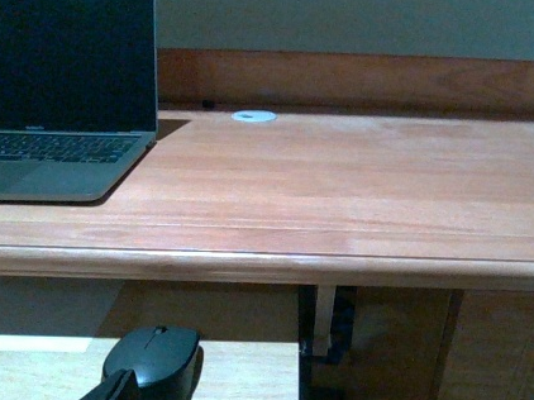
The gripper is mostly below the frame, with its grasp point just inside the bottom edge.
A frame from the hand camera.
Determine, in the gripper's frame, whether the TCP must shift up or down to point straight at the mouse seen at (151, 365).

It's down.

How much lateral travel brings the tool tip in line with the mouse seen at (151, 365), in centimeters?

It's 9.6 cm left.

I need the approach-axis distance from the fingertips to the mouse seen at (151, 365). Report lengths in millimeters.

Around 174 mm to go.

